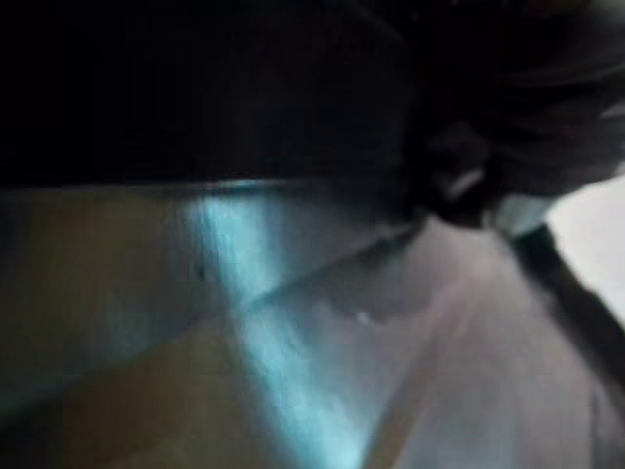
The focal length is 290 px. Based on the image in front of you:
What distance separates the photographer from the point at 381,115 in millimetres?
143

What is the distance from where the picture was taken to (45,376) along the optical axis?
0.192 ft

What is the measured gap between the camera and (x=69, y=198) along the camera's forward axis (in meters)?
0.069

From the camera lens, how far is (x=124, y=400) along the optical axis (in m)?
0.066

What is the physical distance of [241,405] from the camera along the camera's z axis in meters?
0.080

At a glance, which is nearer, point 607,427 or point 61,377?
point 61,377

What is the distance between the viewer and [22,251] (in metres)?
0.061

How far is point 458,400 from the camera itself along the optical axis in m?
0.126

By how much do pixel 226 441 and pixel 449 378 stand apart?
0.314 ft

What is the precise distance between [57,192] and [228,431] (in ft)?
0.230

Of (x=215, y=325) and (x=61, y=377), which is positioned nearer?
(x=61, y=377)

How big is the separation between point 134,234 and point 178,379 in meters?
0.039

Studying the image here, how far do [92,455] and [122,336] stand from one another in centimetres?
2.3

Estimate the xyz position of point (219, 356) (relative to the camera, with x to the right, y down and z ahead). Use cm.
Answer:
(-2.8, 3.2, 8.2)

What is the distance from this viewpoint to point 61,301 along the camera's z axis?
63 millimetres

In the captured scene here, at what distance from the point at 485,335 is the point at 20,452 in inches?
7.10

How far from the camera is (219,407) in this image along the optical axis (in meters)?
0.076

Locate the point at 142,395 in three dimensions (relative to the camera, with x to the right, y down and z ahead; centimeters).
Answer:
(-4.1, 3.5, 6.8)

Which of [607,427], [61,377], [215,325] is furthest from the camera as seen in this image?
[607,427]

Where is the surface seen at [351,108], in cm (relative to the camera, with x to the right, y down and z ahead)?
(1.3, -5.9, 13.0)

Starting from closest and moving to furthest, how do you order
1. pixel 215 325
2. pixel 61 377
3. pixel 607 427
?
pixel 61 377, pixel 215 325, pixel 607 427

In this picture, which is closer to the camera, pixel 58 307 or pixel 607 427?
pixel 58 307
